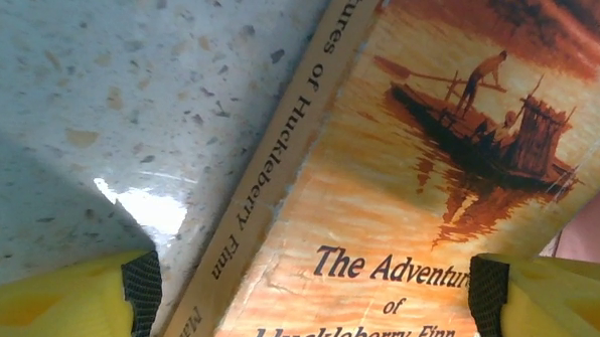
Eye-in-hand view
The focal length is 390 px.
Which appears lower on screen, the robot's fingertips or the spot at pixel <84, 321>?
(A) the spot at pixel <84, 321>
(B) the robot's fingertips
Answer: A
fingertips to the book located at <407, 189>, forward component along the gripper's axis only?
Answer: 0.010 m
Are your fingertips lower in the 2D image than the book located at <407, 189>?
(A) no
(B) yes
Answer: B
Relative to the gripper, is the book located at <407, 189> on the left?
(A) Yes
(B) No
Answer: B
